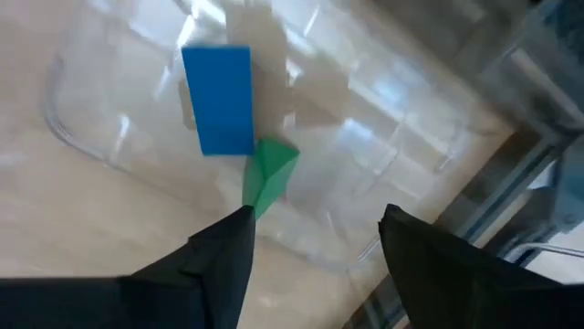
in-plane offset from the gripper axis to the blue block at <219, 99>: left by 47 millimeters / up by 35 millimeters
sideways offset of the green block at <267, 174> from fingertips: left by 23 millimeters
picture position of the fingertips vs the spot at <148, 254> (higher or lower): higher
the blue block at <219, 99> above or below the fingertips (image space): above
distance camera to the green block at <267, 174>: 154 millimeters
